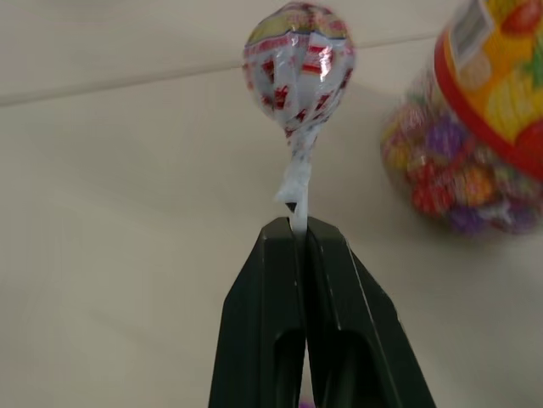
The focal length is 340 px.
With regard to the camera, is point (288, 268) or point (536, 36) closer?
point (288, 268)

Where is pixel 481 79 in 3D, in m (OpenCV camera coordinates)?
(0.094, -0.056, 0.148)

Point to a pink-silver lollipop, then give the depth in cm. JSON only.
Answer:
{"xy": [299, 59], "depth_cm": 9.2}

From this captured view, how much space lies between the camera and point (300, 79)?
3.64 inches

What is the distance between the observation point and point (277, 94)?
0.094 metres

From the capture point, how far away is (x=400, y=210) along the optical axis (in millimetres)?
208

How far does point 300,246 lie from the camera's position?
8.3cm

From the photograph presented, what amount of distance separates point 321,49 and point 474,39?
0.100 meters

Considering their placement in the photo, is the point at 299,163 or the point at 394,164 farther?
the point at 394,164

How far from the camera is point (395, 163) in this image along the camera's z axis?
21.6 cm

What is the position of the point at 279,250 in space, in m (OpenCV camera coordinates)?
(0.002, 0.010, 0.072)

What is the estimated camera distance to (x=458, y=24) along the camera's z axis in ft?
0.517

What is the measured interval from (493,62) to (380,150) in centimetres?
9.2

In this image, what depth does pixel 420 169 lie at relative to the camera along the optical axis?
20.2cm

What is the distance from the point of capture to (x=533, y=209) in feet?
0.575

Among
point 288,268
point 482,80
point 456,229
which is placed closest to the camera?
point 288,268

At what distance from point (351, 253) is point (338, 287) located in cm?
1.1
